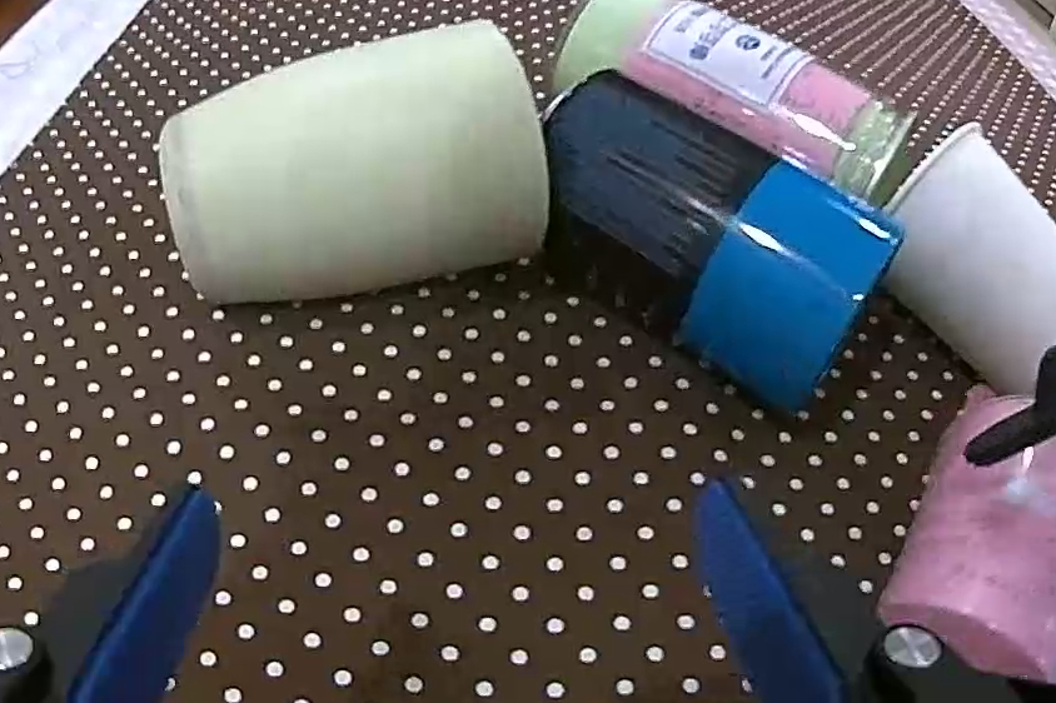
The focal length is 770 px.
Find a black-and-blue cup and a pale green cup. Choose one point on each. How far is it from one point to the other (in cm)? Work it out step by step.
Black-and-blue cup: pixel (722, 243), depth ≈ 19.5 cm
Pale green cup: pixel (359, 166), depth ≈ 20.6 cm
Gap in the image plane ≈ 9.9 cm
Depth gap = 20.6 − 19.5 = 1.1 cm
Total distance = √(gap in the image plane² + depth gap²) = √(9.9² + 1.1²) = 10.0 cm
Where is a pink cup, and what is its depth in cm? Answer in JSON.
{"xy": [1010, 554], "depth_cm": 12.6}
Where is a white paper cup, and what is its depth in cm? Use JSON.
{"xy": [996, 267], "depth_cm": 20.3}
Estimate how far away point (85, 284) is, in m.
0.247
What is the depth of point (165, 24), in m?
0.390
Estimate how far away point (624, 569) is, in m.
0.183
